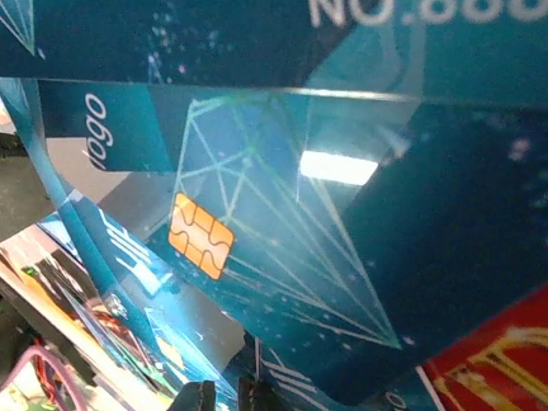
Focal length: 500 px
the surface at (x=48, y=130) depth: 7.0 cm.
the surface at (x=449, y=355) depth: 4.6 cm.
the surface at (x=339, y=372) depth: 5.9 cm.
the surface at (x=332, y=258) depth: 4.6 cm.
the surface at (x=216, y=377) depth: 10.5 cm.
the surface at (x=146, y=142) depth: 5.4 cm.
